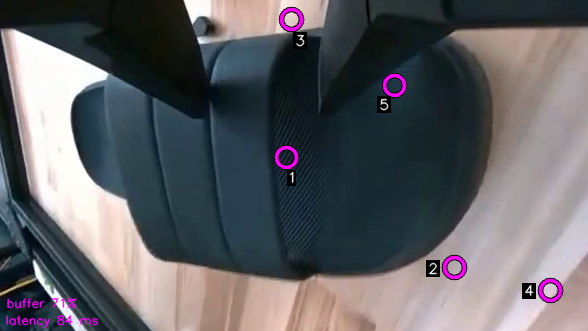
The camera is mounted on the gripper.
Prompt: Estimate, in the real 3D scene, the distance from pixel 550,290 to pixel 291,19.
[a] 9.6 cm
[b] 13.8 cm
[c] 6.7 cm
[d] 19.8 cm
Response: [b]

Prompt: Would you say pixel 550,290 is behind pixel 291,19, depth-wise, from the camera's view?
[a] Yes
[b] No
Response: [b]

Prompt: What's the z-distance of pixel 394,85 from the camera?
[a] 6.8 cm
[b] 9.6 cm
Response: [b]

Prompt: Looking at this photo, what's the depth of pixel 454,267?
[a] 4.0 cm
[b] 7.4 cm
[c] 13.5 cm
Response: [c]

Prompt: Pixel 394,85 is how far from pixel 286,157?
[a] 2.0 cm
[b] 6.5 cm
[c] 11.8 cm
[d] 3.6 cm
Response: [d]

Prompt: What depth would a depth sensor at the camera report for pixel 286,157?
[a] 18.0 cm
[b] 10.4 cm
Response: [b]

